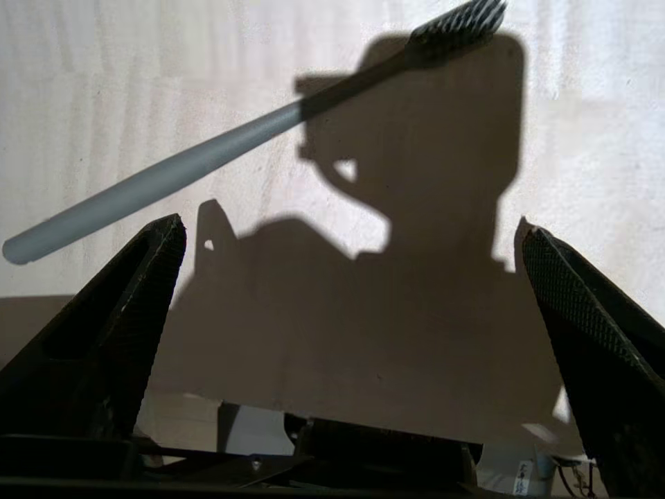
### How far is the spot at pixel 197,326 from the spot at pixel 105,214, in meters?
That's roughly 0.052 m.

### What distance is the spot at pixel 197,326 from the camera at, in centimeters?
It's 16.3 cm away.

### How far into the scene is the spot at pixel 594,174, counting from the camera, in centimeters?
That's 13.0 cm.

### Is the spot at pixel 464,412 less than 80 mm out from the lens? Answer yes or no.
No.

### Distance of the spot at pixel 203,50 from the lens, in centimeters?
That's 13.7 cm.

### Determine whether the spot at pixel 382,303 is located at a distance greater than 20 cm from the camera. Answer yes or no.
No.

